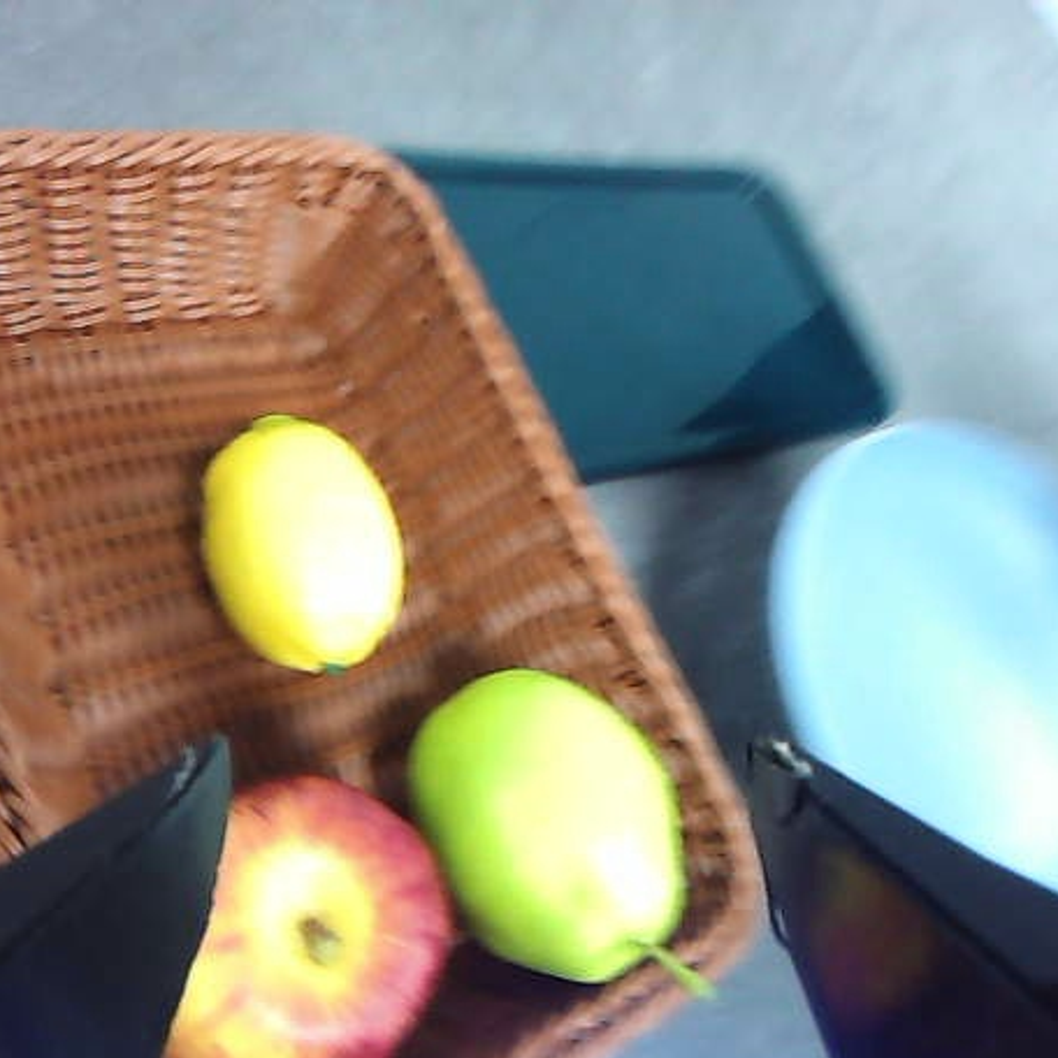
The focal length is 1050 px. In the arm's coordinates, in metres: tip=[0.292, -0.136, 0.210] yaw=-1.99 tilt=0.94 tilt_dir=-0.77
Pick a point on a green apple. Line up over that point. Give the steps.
Green apple: at (551, 817)
Where the gripper would land: (195, 976)
Error right in the picture ≈ 0.072 m
Error up in the picture ≈ 0.032 m
Picture right, in the arm's axes = (cos(yaw), sin(yaw)) = (cos(-1.99), sin(-1.99)) = (-0.407, -0.913)
Picture up, in the arm's axes = (-sin(yaw), cos(yaw)) = (0.913, -0.407)
Move = error right * picture right + error up * picture up = 0.072 * (-0.407, -0.913) + 0.032 * (0.913, -0.407) = (0.000, -0.079) m
Goal = tip + move = (0.292, -0.136) + (0.000, -0.079) = (0.292, -0.215) m
Length of the move = sqrt(0.000^2 + (-0.079)^2) = 0.079 m
Lined up before moving (within 0.02 m)? 0.079 >= 0.02, so no
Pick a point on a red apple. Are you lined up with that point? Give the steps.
Red apple: at (314, 940)
Where the gripper would land: (195, 976)
Error right in the picture ≈ 0.013 m
Error up in the picture ≈ -0.001 m
Picture right, in the arm's axes = (cos(yaw), sin(yaw)) = (cos(-1.99), sin(-1.99)) = (-0.407, -0.913)
Picture up, in the arm's axes = (-sin(yaw), cos(yaw)) = (0.913, -0.407)
Move = error right * picture right + error up * picture up = 0.013 * (-0.407, -0.913) + (-0.001) * (0.913, -0.407) = (-0.006, -0.011) m
Goal = tip + move = (0.292, -0.136) + (-0.006, -0.011) = (0.286, -0.147) m
Length of the move = sqrt((-0.006)^2 + (-0.011)^2) = 0.013 m
Lined up (within 0.02 m)? 0.013 < 0.02, so yes
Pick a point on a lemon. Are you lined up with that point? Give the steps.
Lemon: at (302, 546)
Where the gripper would land: (195, 976)
Error right in the picture ≈ 0.004 m
Error up in the picture ≈ 0.105 m
Picture right, in the arm's axes = (cos(yaw), sin(yaw)) = (cos(-1.99), sin(-1.99)) = (-0.407, -0.913)
Picture up, in the arm's axes = (-sin(yaw), cos(yaw)) = (0.913, -0.407)
Move = error right * picture right + error up * picture up = 0.004 * (-0.407, -0.913) + 0.105 * (0.913, -0.407) = (0.094, -0.046) m
Goal = tip + move = (0.292, -0.136) + (0.094, -0.046) = (0.386, -0.182) m
Length of the move = sqrt(0.094^2 + (-0.046)^2) = 0.105 m
Lined up (within 0.02 m)? 0.105 >= 0.02, so no
